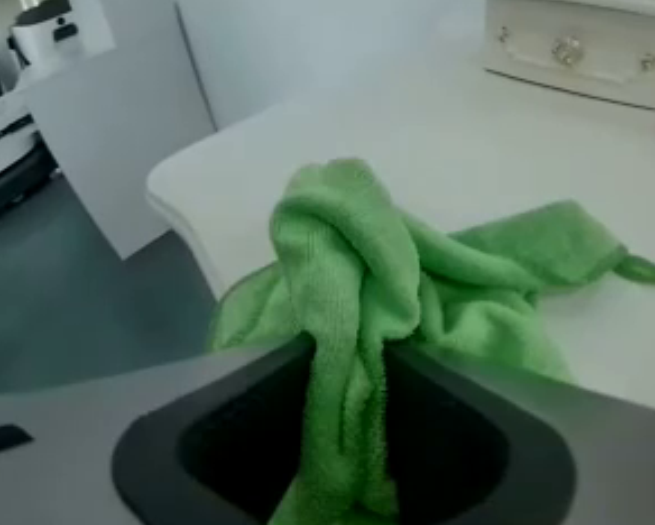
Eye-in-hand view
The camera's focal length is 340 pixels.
The z-distance from the camera to the spot at (429, 333) is 4.5 inches.
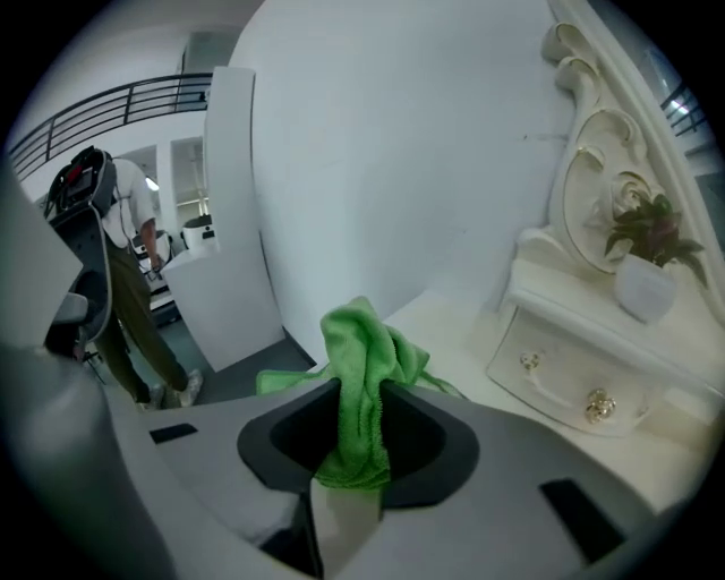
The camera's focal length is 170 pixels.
The z-distance from the camera to the spot at (273, 332) is 46.1 inches.
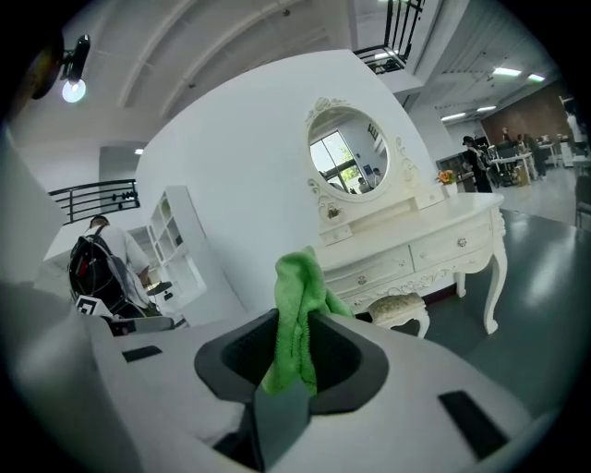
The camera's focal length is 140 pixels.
The z-distance from the camera to the cloth at (297, 315) is 3.8 inches.
